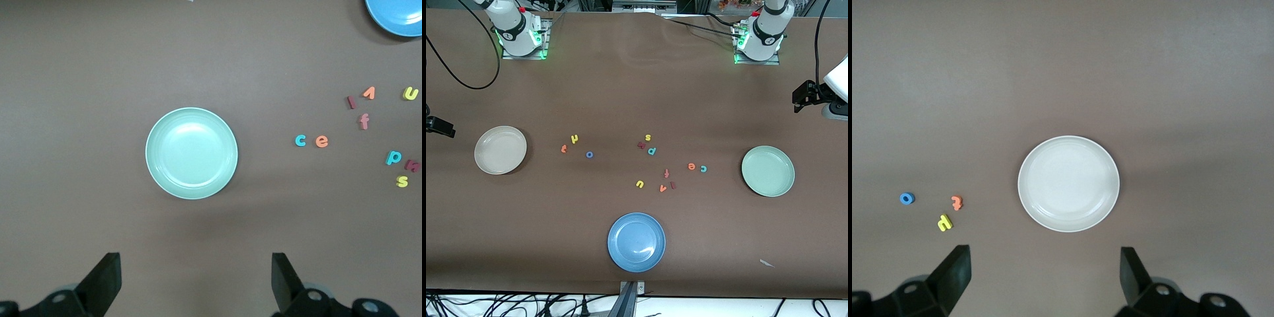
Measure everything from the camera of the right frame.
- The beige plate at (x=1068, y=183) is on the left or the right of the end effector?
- Right, no doubt.
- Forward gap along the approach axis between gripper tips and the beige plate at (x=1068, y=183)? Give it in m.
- Around 0.35 m forward.
